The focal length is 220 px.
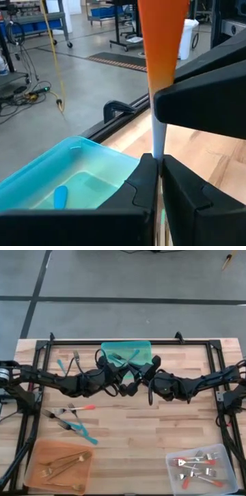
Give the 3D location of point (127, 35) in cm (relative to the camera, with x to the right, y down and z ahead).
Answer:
(10.5, -192.5, 487.2)

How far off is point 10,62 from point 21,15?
125.9 cm

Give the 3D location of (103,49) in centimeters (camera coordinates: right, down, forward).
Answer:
(-39.2, -152.3, 460.4)

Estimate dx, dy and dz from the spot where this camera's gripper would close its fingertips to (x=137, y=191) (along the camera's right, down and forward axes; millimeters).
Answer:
(-14, 1, -40)

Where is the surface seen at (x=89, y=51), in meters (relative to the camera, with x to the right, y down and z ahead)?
(-0.647, -1.412, 4.449)

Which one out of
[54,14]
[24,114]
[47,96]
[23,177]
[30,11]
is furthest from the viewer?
[54,14]

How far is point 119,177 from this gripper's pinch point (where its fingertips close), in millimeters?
244

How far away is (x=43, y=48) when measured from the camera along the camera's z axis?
4724 millimetres

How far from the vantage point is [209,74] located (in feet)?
0.262

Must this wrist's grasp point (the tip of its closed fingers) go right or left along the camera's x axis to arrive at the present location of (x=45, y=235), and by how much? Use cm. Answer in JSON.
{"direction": "left", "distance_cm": 3.1}

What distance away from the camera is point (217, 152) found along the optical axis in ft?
1.307

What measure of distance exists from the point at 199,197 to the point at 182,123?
0.034m

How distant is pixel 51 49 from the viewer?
460.2 cm

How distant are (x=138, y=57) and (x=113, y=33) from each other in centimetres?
187.0

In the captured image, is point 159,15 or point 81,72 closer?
point 159,15

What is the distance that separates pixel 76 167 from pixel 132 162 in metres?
0.123

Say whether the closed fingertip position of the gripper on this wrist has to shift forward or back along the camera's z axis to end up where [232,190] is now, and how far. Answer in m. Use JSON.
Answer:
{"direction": "forward", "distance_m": 0.212}

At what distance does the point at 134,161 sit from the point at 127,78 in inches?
116.45

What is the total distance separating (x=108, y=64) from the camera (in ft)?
12.267

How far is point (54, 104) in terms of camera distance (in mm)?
2594

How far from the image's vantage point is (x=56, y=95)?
2.763 metres

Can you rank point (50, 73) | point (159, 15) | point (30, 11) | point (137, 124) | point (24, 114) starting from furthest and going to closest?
point (30, 11) > point (50, 73) > point (24, 114) > point (137, 124) > point (159, 15)

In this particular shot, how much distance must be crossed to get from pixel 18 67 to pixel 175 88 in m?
3.911

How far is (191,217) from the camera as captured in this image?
0.200ft

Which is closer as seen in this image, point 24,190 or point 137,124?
point 24,190

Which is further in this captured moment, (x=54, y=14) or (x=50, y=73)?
(x=54, y=14)

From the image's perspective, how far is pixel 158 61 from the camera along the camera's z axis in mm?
77
